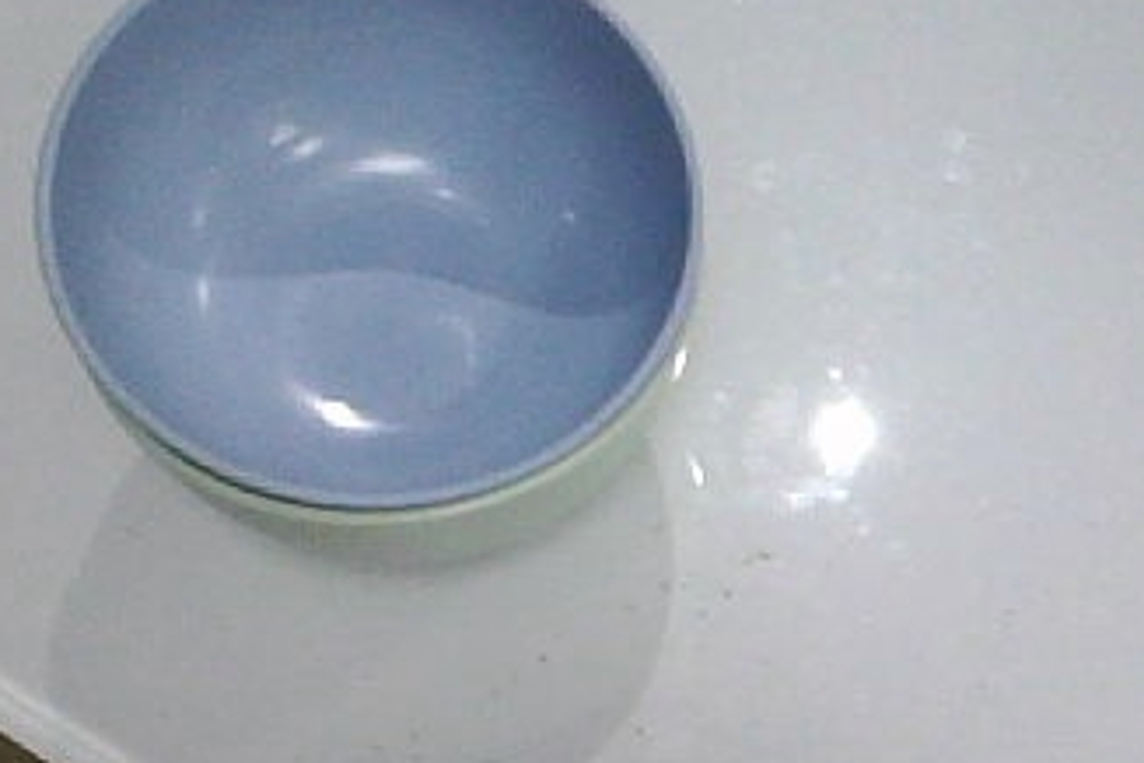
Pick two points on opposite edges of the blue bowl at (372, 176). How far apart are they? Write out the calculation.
Physical span ≈ 13.4 cm
Opposite edges: (40, 217), (694, 217)
Apparent span = 694 − 40 = 654 px
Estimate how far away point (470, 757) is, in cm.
37.9
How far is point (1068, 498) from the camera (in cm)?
40.9
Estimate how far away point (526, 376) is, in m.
0.412
